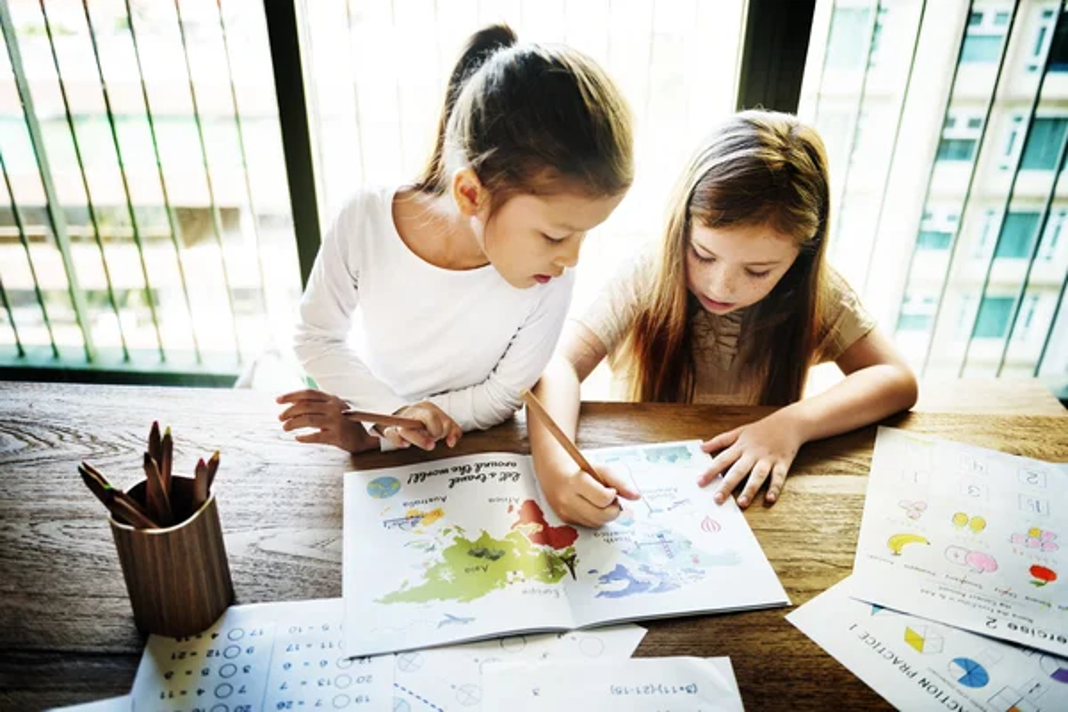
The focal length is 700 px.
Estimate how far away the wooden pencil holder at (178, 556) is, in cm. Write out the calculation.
Edges: (172, 476), (210, 626)
Actual size ~ 13.8 cm
Size in pixels = sqrt((210 - 172)**2 + (626 - 476)**2) = 155 px
Distance from the camera = focal length * actual size / size in pixels = 700 * 13.8 / 155 = 62.3 cm
